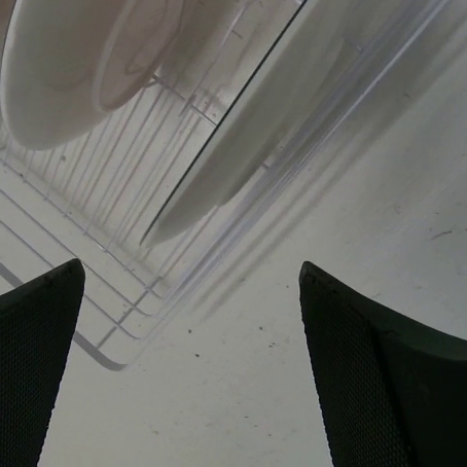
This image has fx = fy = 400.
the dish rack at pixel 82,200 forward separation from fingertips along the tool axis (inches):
8.9
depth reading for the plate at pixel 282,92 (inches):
6.0
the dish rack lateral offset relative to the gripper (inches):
left: 5.3
